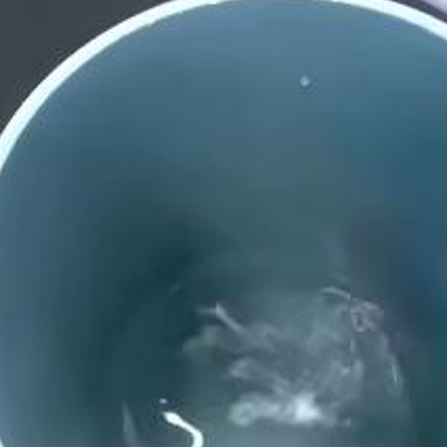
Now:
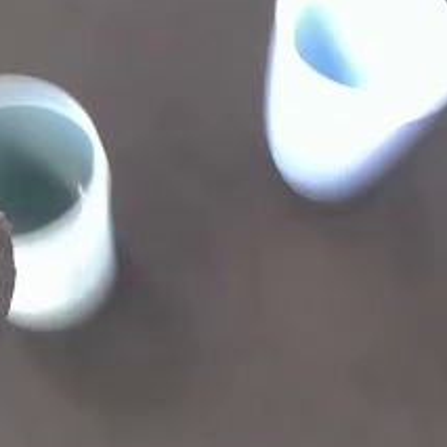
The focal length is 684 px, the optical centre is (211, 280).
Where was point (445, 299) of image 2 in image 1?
out of view
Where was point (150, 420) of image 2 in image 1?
out of view
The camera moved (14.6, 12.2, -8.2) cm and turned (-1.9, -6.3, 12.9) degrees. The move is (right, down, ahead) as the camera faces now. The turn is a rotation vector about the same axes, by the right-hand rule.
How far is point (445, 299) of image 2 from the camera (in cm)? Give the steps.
Match in image 1: out of view, so can't triangulate
Depth ≈ 36.3 cm
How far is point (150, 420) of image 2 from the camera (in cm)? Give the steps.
Match in image 1: out of view, so can't triangulate
Depth ≈ 32.7 cm
